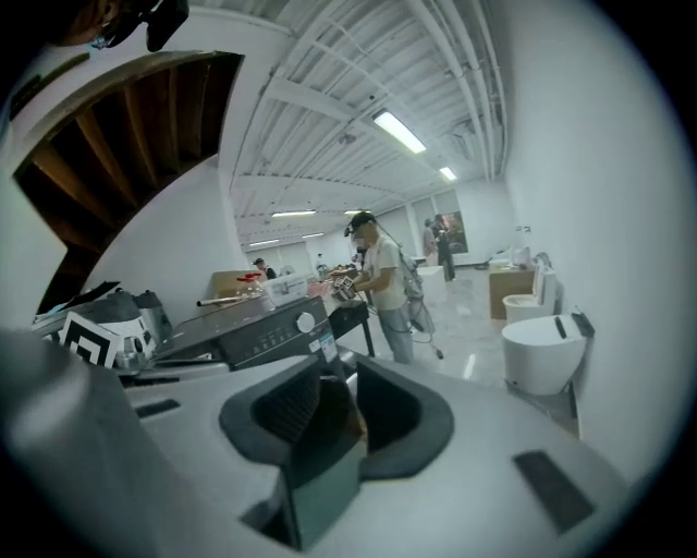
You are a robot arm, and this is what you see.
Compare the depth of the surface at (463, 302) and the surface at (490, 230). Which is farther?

The surface at (490, 230).

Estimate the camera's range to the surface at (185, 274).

About 4.1ft.

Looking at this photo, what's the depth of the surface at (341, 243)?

About 14.4ft.

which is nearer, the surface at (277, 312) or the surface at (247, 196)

The surface at (277, 312).

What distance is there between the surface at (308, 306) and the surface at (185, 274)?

About 5.1ft.

